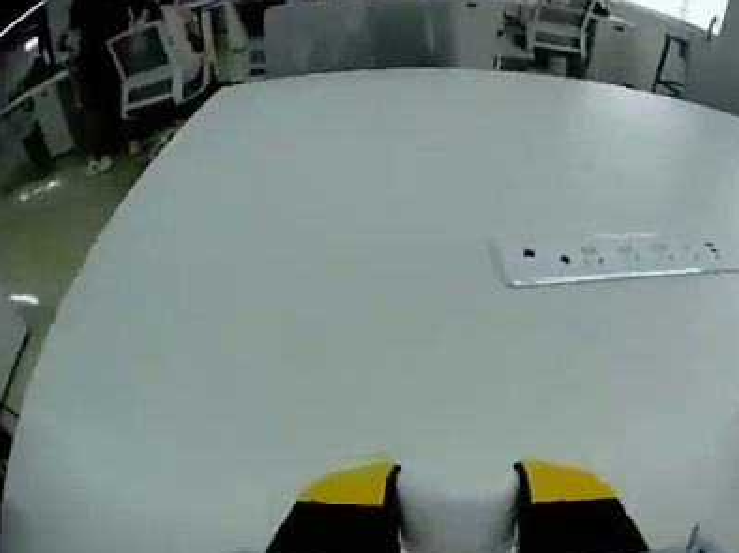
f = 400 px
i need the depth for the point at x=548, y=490 Looks like 77 mm.
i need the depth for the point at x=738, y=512 Looks like 136 mm.
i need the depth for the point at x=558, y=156 Looks like 446 mm.
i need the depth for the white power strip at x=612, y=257 Looks like 311 mm.
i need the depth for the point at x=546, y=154 Looks like 447 mm.
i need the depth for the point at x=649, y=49 Looks like 2326 mm.
